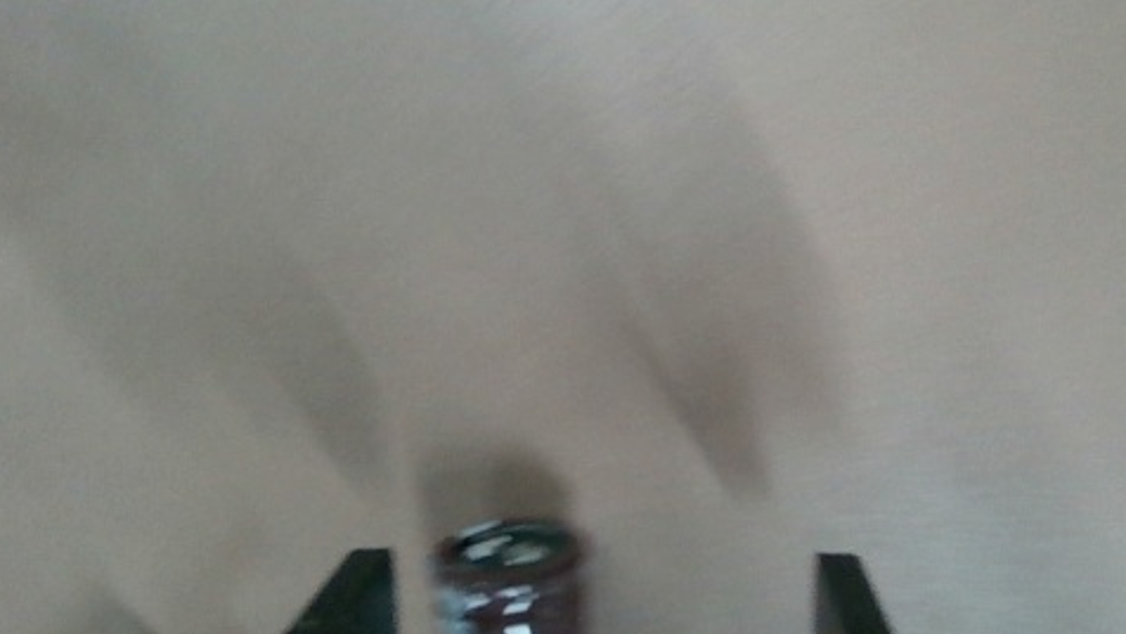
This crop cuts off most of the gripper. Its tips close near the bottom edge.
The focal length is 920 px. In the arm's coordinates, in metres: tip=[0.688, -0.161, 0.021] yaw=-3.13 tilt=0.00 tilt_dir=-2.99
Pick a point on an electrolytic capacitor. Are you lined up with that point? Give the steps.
Electrolytic capacitor: at (507, 576)
Where the gripper would land: (610, 565)
Error right in the picture ≈ -0.018 m
Error up in the picture ≈ 0.007 m
Picture right, in the arm's axes = (cos(yaw), sin(yaw)) = (cos(-3.13), sin(-3.13)) = (-1.000, -0.012)
Picture up, in the arm's axes = (-sin(yaw), cos(yaw)) = (0.012, -1.000)
Move = error right · picture right + error up · picture up = -0.018 · (-1.000, -0.012) + 0.007 · (0.012, -1.000) = (0.018, -0.007) m
New position = tip + move = (0.688, -0.161) + (0.018, -0.007) = (0.706, -0.168) m
Distance to move = √(0.018² + (-0.007)²) = 0.019 m
Lined up (within 0.02 m)? 0.019 < 0.02, so yes
